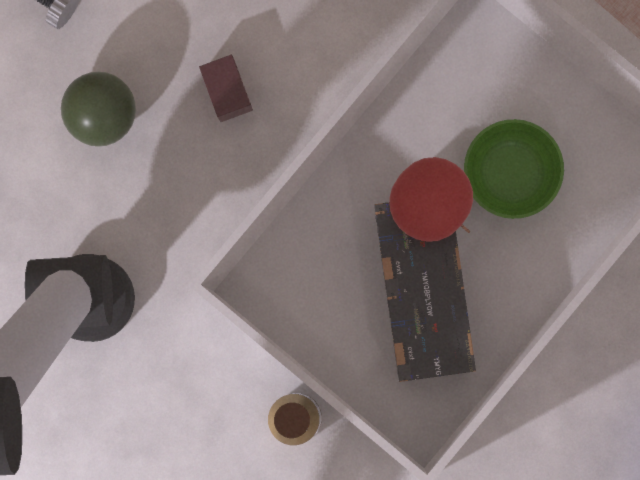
Operator: Estimate the distance between the camera and point (205, 423). No need to be exact. Tell me briefly.
Robot: It's about 1.6 m away.
Operator: Range to the box at (424, 302)? No need to be exact. Tell me briefly.
Robot: Approximately 1.6 m.
Operator: How far away from the viewer does the bowl at (514, 168) sit? No need to be exact. Tell me briefly.
Robot: Its depth is about 1.6 m.
